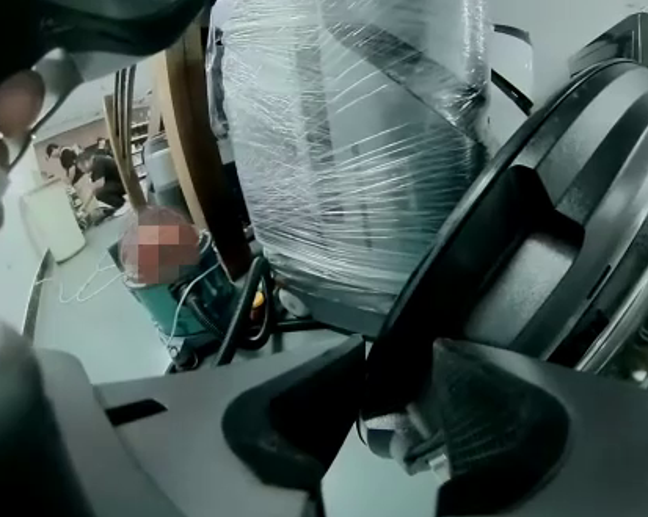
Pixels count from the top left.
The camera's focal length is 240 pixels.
viewer distance to the spot at pixel (430, 83) (centimetres):
29.9
the spot at pixel (196, 132) depth (from camera) (centimetres):
84.2
range to the spot at pixel (273, 229) (centimetres):
67.2
depth at the spot at pixel (193, 163) (centimetres):
88.3
the spot at pixel (430, 83) distance from the spot at pixel (270, 137) (centimetres):
35.6
